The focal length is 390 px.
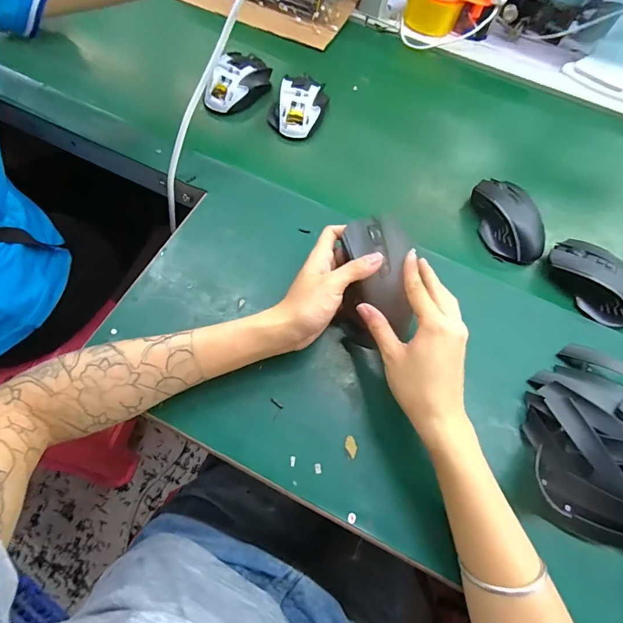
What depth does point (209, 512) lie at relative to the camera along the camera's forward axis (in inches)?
19.37

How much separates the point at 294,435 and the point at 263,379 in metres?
0.059

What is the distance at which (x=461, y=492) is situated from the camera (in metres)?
0.298

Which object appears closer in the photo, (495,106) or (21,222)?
(21,222)

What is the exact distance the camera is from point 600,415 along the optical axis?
1.171 feet

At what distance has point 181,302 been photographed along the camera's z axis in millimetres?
409

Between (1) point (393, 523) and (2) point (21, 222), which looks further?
(2) point (21, 222)

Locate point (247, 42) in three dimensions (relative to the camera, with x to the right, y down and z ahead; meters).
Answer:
(-0.118, -0.493, 0.693)

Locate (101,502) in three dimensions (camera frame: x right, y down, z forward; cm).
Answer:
(-52.5, 47.5, 97.5)

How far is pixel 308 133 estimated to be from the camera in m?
0.526

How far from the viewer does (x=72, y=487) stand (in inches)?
38.90

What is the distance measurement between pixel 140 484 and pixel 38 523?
24.3 cm

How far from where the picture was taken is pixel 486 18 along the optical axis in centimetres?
61.9

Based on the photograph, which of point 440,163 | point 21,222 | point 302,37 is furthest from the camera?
point 440,163

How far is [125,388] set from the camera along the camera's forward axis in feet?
1.051

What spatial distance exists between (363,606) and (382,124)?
2.804 ft

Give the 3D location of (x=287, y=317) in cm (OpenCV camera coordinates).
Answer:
(-2.1, 0.5, 33.2)

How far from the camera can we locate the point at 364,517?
33.9 centimetres

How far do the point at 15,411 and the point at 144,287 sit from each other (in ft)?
0.528

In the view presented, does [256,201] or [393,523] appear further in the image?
[256,201]

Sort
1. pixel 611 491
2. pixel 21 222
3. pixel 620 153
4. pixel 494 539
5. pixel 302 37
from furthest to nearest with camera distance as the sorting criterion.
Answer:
1. pixel 620 153
2. pixel 302 37
3. pixel 21 222
4. pixel 611 491
5. pixel 494 539

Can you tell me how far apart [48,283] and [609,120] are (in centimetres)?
98.2

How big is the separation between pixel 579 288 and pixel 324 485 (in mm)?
362
